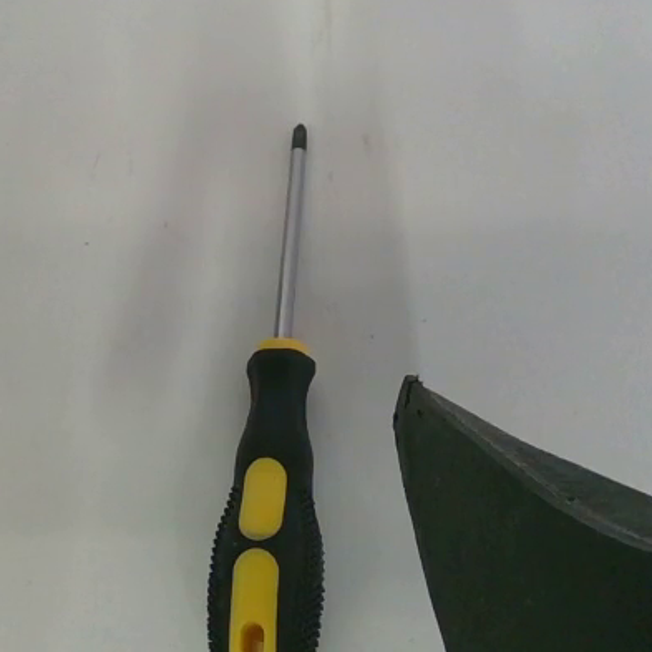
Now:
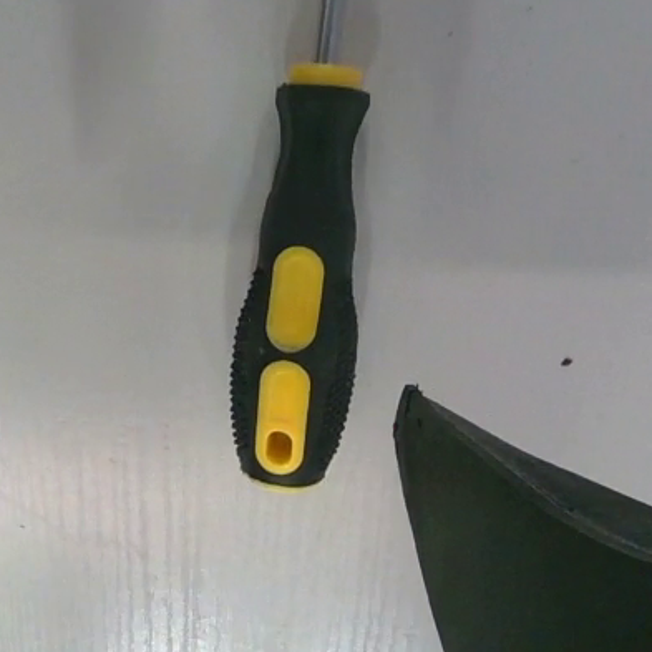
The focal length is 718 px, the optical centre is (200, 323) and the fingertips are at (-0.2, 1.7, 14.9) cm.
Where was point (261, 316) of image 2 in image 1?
[234, 518]
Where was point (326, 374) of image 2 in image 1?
[293, 562]
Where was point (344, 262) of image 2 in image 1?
[303, 475]
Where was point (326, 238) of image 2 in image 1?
[287, 452]
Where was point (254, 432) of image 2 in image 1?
[228, 633]
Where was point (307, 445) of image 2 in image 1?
[280, 638]
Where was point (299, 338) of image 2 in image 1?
[267, 528]
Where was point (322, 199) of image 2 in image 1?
[283, 422]
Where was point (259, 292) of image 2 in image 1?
[234, 505]
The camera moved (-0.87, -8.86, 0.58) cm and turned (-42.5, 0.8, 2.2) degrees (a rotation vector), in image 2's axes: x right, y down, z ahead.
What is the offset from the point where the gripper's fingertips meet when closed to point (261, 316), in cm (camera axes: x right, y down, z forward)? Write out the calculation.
Match in image 1: (234, 518)
Lens distortion: small
With the camera's turn undone = (234, 518) rotated by (42.5, -0.8, -2.2) degrees = (223, -49)
Parallax in y = -49 - 316 = -365 px
Pixels from centre = -49 - 323 = -372 px
Depth = (focal length · move down - pixels from centre · move ahead) / parallax = (718 · (-8.86) - (-372) · 0.58) / (-365) = (-6361.48 - (-215.76)) / (-365) = -6145.72 / (-365) = 16.8 cm
Right of the camera = (x - centre x) · depth / focal length = (261 - 200) · 16.8 / 718 = 1.4 cm
Down from the camera = (y - centre y) · depth / focal length = (316 - 323) · 16.8 / 718 = -0.2 cm
Offset = (right, down, depth) - fingertips = (1.4, -0.2, 16.8) - (-0.2, 1.7, 14.9) = (1.6, -1.9, 1.9) cm
Between the fingers? no
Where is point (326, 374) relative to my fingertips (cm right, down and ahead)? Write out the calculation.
Match in image 1: (293, 562)
Lens distortion: small
With the camera's turn undone = (293, 562) rotated by (42.5, -0.8, -2.2) degrees = (284, -2)
Parallax in y = -2 - 374 = -376 px
Pixels from centre = -2 - 323 = -325 px
Depth = (focal length · move down - pixels from centre · move ahead) / parallax = (718 · (-8.86) - (-325) · 0.58) / (-376) = (-6361.48 - (-188.5)) / (-376) = -6172.98 / (-376) = 16.4 cm
Right of the camera = (x - centre x) · depth / focal length = (326 - 200) · 16.4 / 718 = 2.9 cm
Down from the camera = (y - centre y) · depth / focal length = (374 - 323) · 16.4 / 718 = 1.2 cm
Offset = (right, down, depth) - fingertips = (2.9, 1.2, 16.4) - (-0.2, 1.7, 14.9) = (3.1, -0.5, 1.5) cm
Between the fingers? maybe
